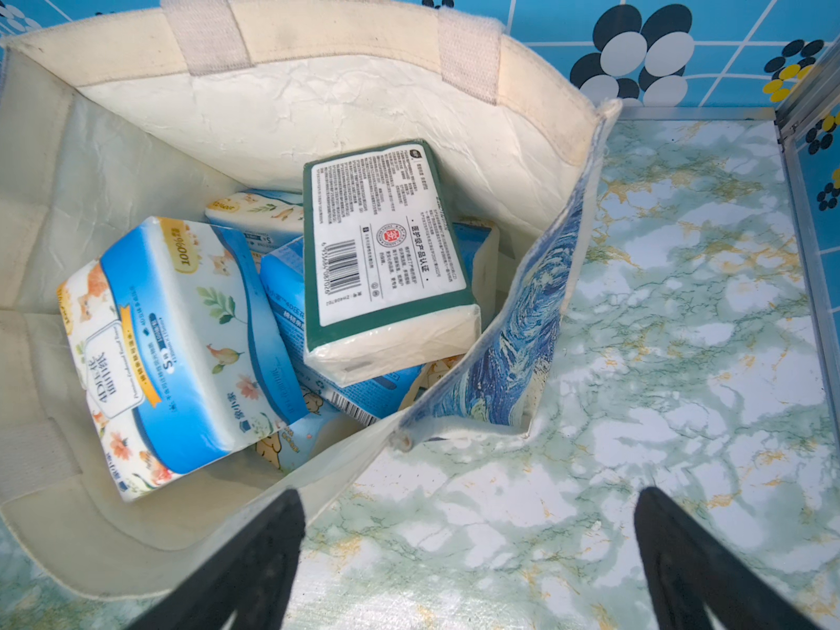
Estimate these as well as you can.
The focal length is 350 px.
Does the canvas bag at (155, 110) lie closer than 71 cm to the tips of the claw? Reply YES or NO.
YES
